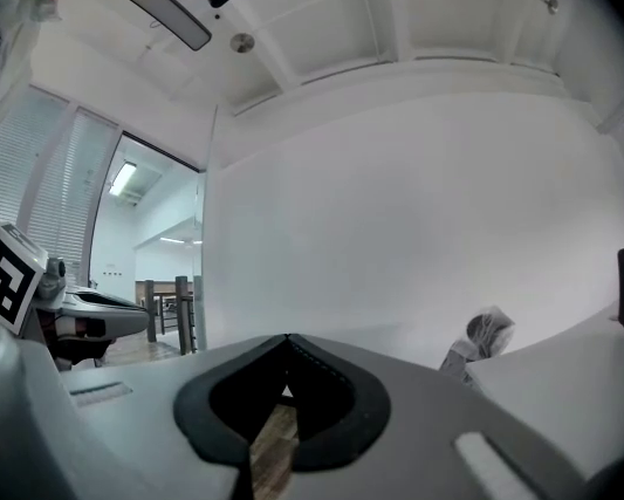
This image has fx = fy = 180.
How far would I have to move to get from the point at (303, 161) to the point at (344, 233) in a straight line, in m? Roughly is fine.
0.70m.
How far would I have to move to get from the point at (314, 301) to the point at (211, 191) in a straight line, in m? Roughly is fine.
1.45m.
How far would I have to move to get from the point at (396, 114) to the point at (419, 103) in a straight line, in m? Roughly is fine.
0.24m.
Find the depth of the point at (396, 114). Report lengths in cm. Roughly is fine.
114cm.
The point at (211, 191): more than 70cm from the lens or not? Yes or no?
Yes.
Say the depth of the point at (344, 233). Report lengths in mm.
1195mm.
